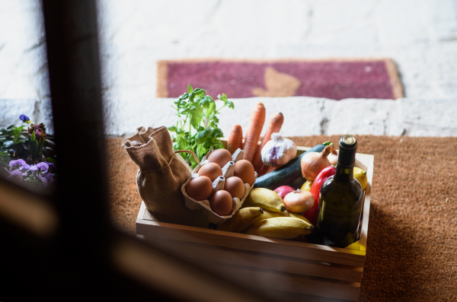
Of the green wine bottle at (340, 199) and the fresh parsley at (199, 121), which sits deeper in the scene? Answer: fresh parsley
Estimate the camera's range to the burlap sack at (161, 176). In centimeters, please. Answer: 144.1
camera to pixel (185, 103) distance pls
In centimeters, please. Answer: 163.6
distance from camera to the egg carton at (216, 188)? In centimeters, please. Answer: 148.1
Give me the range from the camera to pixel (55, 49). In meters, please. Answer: 2.396
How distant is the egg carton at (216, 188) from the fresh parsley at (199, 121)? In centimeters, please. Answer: 25.9
